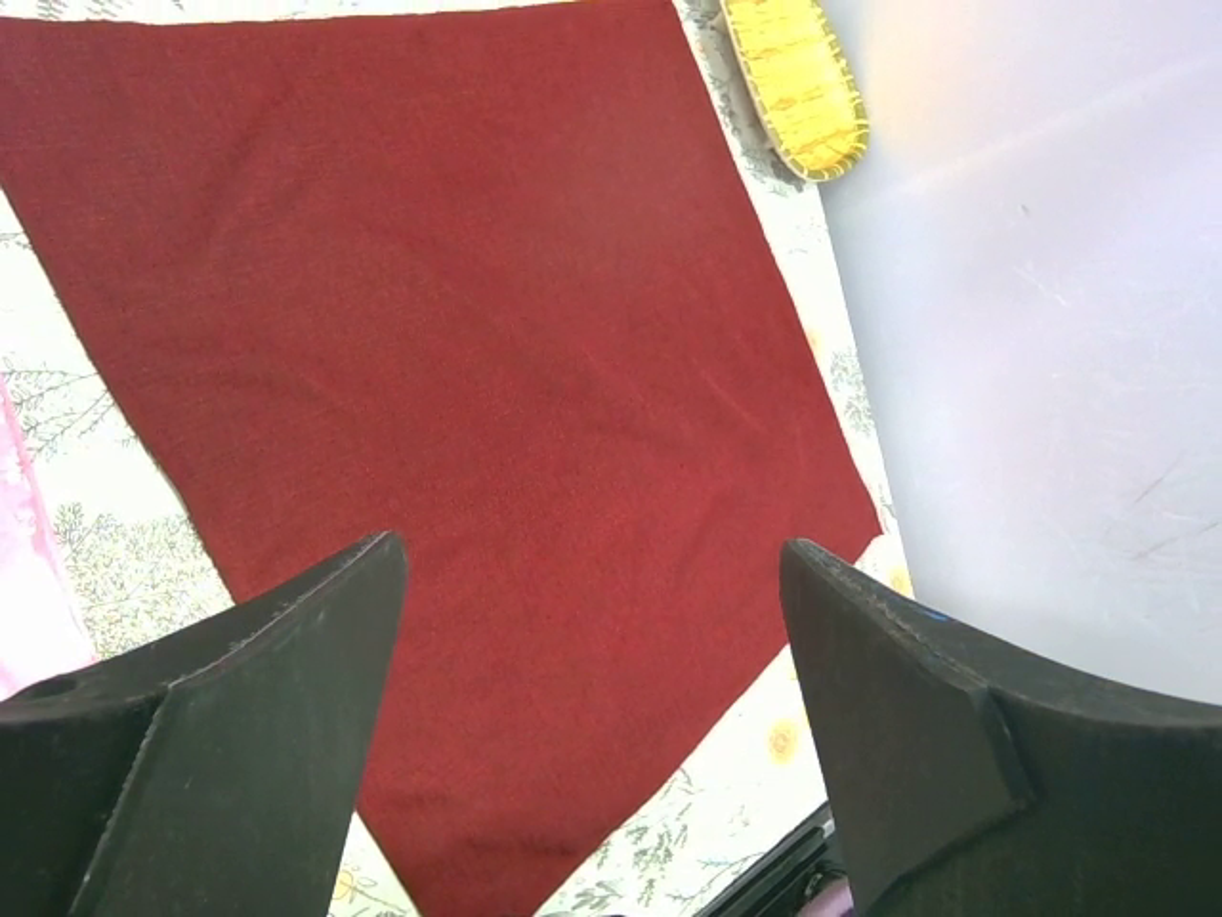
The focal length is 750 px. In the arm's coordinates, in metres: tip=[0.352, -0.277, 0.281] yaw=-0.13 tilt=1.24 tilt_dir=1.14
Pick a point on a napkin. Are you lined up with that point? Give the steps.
Napkin: at (442, 383)
Where the gripper would land if lowered vertically: (228, 610)
Error right in the image ≈ 0.096 m
Error up in the image ≈ 0.131 m
Image right, in the arm's axes = (cos(yaw), sin(yaw)) = (cos(-0.13), sin(-0.13)) = (0.992, -0.130)
Image up, in the arm's axes = (-sin(yaw), cos(yaw)) = (0.130, 0.992)
Move = error right · image right + error up · image up = 0.096 · (0.992, -0.130) + 0.131 · (0.130, 0.992) = (0.112, 0.117) m
New position = tip + move = (0.352, -0.277) + (0.112, 0.117) = (0.464, -0.160) m
Distance to move = √(0.112² + 0.117²) = 0.162 m
Lined up (within 0.02 m)? 0.162 ≥ 0.02, so no
